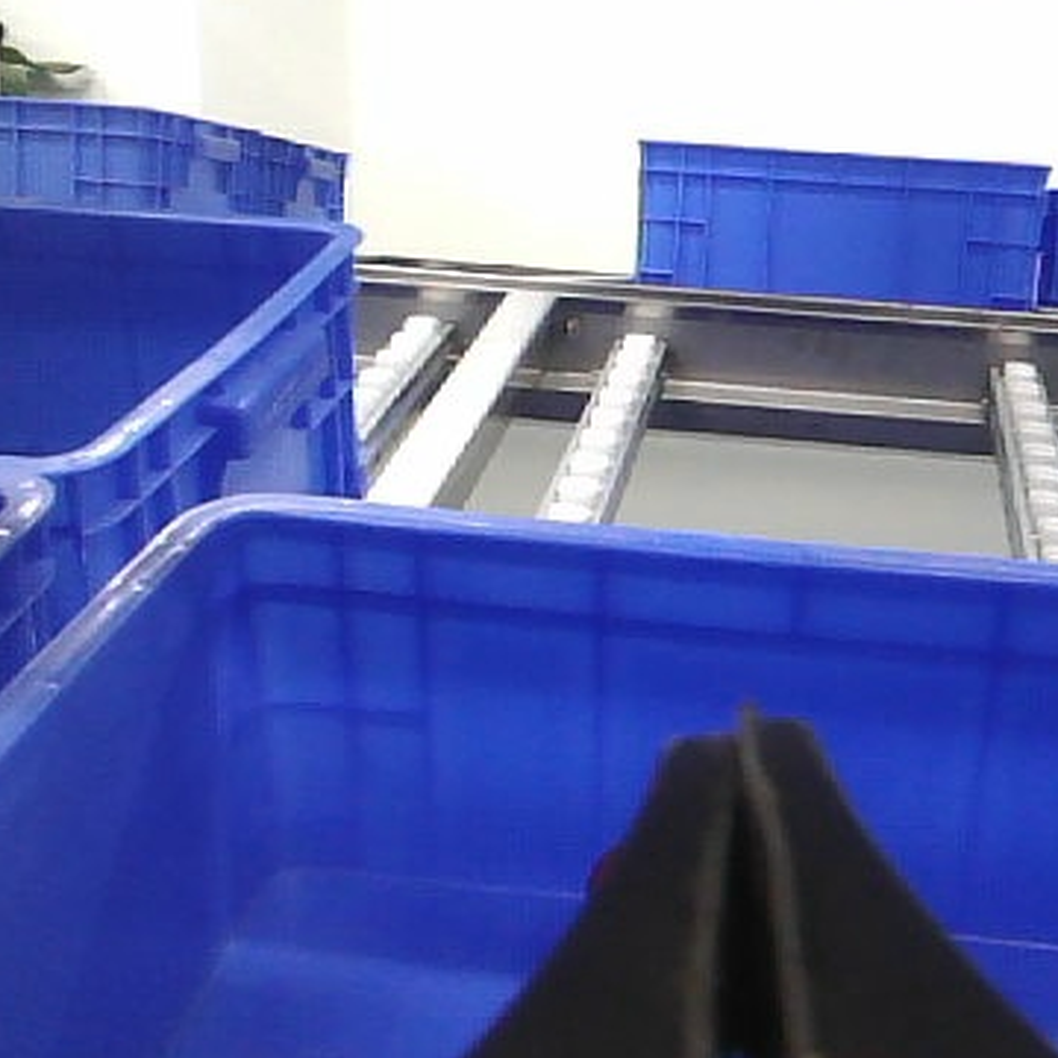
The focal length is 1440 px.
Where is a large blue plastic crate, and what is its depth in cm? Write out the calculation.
Pixel: (736, 218)
Edges: (643, 213), (1039, 238)
Apparent size = sqrt((1039 - 643)^2 + (238 - 213)^2) = 397 px
Physical size ≈ 39.6 cm
Depth = focal length * physical size / apparent size = 1440 * 39.6 / 397 = 143.6 cm
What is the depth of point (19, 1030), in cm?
39.0
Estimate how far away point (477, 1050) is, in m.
0.073
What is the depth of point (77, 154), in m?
1.524
